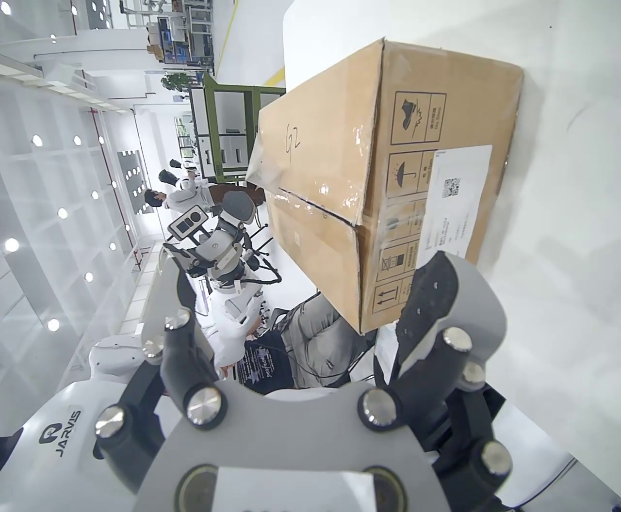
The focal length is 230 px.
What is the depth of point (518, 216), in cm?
21.5
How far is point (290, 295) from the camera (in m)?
3.132
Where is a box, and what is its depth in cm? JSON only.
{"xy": [380, 160], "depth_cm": 16.3}
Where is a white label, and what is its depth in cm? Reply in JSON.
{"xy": [240, 489], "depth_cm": 4.1}
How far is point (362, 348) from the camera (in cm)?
94.2
